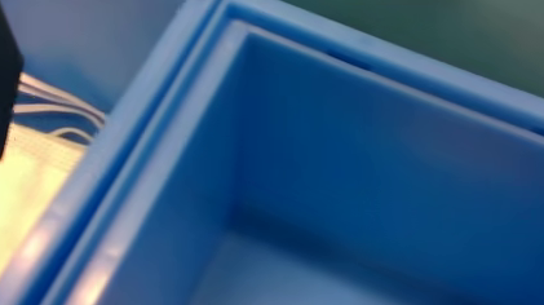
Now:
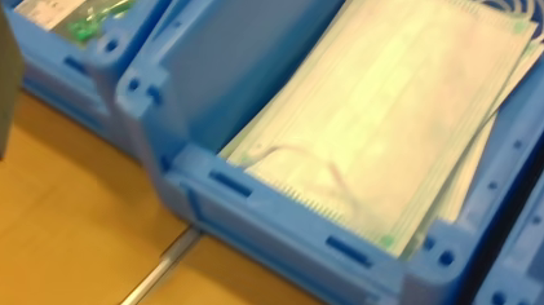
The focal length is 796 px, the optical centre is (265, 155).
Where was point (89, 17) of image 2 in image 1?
out of view
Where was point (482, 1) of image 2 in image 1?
[58, 134]
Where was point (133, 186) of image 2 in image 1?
out of view
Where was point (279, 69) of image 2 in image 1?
out of view
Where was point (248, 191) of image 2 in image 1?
out of view
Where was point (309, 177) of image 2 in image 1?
out of view
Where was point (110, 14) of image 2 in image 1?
out of view
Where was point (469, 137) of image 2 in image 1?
out of view
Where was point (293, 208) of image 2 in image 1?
out of view
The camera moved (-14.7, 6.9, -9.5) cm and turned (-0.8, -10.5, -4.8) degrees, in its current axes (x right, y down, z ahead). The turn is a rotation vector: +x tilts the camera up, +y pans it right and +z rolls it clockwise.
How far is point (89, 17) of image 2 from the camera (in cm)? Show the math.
Match in image 1: out of view, so can't triangulate
Estimated depth ~ 45.8 cm
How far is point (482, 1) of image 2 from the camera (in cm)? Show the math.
Match in image 1: (58, 134)
Lens distortion: small
With the camera's turn undone = (58, 134) rotated by (0.8, 10.5, 4.8) degrees = (211, 113)
Parallax in x = 211 - 482 = -271 px
Pixels from centre = 211 - 265 = -54 px
Depth = (focal length * move right - pixels from centre * move ahead) / parallax = (796 * (-14.7) - (-54) * (-9.5)) / (-271) = (-11701.2 - 513) / (-271) = -12214.2 / (-271) = 45.1 cm
